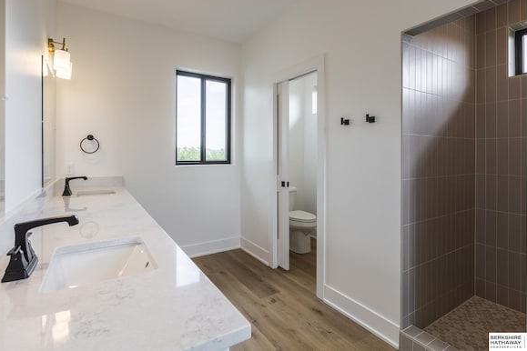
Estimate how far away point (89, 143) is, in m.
2.846
